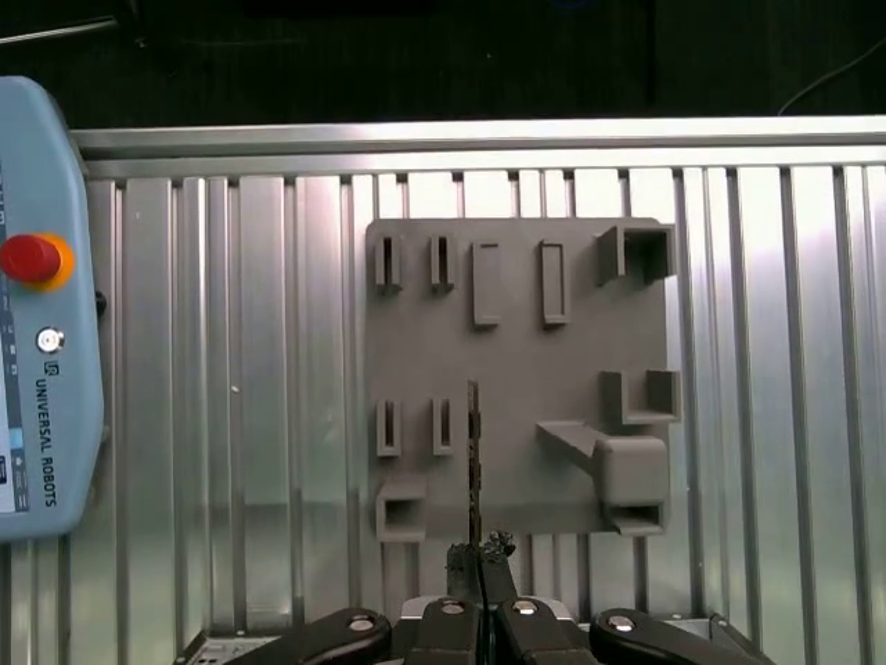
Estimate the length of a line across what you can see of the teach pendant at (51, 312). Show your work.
Real size ≈ 27.9 cm
Opposite edges: (51, 99), (51, 535)
Size in pixels = 535 − 99 = 436 px
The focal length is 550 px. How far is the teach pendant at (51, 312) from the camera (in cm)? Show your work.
Distance from the camera = focal length × real size ÷ size in pixels = 550 × 27.9 ÷ 436 = 35.2 cm
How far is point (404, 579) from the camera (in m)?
0.376
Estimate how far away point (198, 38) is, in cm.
116.6
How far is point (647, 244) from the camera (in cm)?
37.1
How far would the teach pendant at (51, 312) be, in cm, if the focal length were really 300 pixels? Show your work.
Distance from the camera = focal length × real size ÷ size in pixels = 300 × 27.9 ÷ 436 = 19.2 cm
